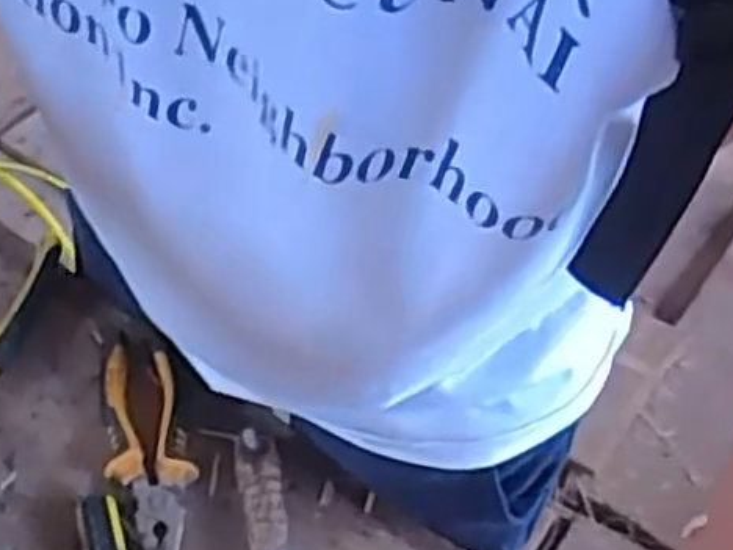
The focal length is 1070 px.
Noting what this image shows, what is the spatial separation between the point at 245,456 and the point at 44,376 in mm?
150

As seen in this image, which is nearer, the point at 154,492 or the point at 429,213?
the point at 429,213

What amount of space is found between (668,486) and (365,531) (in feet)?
3.00

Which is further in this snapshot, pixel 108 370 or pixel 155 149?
pixel 108 370

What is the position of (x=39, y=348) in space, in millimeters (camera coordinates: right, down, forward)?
(-213, 48, 689)

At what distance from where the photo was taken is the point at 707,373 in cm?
147.7

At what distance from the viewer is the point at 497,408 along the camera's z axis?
527mm

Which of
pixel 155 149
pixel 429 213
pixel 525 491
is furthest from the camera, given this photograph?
pixel 525 491

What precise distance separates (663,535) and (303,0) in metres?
1.33

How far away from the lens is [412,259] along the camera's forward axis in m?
0.31

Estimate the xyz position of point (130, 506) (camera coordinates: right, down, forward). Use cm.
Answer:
(-13.9, 13.6, 62.4)

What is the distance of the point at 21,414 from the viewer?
26.32 inches

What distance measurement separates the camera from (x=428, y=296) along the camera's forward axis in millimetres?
325

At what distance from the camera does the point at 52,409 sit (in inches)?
26.47

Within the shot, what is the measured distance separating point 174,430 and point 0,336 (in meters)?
0.14

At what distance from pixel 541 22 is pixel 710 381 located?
1.33 metres

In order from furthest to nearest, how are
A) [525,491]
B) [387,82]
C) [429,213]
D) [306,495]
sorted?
1. [306,495]
2. [525,491]
3. [429,213]
4. [387,82]

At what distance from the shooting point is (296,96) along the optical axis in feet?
0.88

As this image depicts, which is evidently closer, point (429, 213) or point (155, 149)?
point (429, 213)

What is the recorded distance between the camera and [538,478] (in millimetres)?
588

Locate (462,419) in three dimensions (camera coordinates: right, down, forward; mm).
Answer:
(48, 72, 534)

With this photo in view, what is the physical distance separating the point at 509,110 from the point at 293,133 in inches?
2.25

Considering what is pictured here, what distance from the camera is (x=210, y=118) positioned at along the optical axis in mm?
312
